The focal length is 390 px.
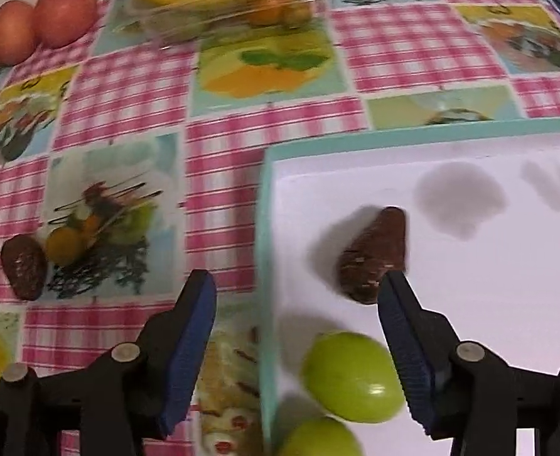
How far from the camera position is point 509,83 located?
0.755 feet

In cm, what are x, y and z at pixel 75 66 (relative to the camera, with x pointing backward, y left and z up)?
(-31.5, 20.3, 15.0)

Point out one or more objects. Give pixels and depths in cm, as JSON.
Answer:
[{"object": "loose avocado", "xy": [24, 267], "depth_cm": 20.3}, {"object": "white tray", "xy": [516, 264], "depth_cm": 18.4}]

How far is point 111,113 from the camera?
0.27 meters

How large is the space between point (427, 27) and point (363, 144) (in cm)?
15.6

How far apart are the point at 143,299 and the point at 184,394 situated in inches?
5.47

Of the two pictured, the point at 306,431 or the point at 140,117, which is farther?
the point at 140,117

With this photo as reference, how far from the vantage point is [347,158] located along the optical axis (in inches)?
8.39

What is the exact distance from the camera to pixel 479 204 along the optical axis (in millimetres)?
201

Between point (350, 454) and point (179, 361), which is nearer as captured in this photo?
point (179, 361)

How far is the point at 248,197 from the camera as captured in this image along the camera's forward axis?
228 mm

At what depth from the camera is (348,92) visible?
24.5cm

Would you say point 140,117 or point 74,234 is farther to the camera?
point 140,117

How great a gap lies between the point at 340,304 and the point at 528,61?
23.8cm

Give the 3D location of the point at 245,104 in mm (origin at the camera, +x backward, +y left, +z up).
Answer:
(-251, 24, 83)

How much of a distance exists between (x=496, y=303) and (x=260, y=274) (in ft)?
0.40

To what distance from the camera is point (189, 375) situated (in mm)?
88

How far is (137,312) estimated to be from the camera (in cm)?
20.5
